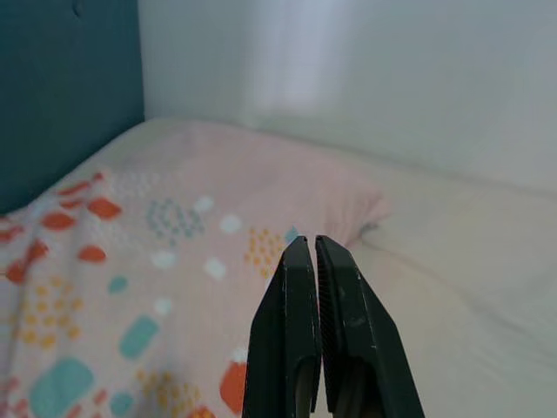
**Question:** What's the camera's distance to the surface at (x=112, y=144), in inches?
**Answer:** about 31.0 in

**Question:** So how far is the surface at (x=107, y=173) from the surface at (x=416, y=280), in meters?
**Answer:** about 0.475 m

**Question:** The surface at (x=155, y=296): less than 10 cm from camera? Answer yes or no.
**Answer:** no

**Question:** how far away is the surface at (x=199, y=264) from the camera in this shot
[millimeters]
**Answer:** about 304 mm

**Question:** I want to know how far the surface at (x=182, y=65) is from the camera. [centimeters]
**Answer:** about 90.8 cm

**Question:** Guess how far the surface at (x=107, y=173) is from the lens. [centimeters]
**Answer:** about 40.1 cm

